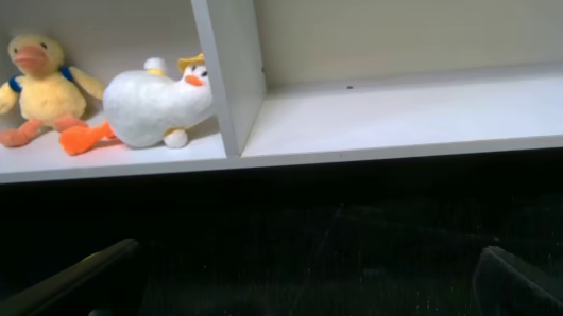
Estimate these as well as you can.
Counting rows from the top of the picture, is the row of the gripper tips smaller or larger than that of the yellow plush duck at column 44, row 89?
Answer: Larger.
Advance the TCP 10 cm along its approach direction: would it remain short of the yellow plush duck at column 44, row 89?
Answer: Yes.
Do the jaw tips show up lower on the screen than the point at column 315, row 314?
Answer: No.
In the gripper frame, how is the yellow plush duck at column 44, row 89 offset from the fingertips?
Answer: Left 31.5 cm / down 6.2 cm / forward 30.3 cm.
